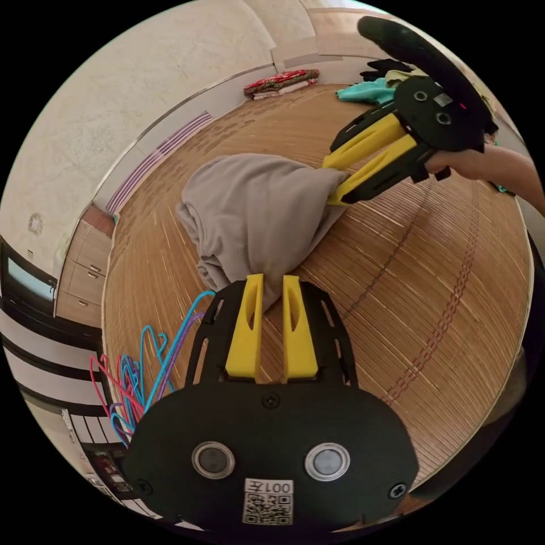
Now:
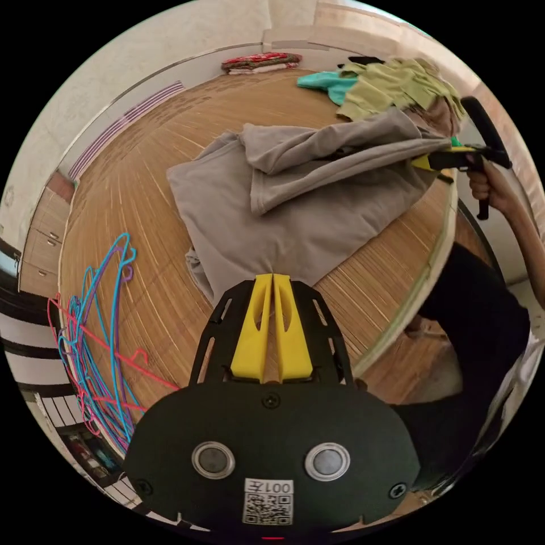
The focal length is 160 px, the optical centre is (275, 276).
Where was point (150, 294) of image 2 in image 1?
hidden
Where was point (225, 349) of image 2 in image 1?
on the gripper
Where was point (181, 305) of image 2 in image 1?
hidden
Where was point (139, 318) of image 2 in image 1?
hidden
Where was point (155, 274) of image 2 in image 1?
hidden
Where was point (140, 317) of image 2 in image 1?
hidden
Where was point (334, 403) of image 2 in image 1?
on the gripper
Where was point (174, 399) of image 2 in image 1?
on the gripper
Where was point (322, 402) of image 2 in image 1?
on the gripper
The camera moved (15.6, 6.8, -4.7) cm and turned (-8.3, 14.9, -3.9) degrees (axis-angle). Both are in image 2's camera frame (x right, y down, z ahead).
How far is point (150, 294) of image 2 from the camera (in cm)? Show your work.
Same point in image 1: hidden, so can't triangulate
Estimated depth ≈ 20.1 cm
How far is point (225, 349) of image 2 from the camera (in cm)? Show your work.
Same point in image 1: it moves with the camera, so can't triangulate
Estimated depth ≈ 6.8 cm
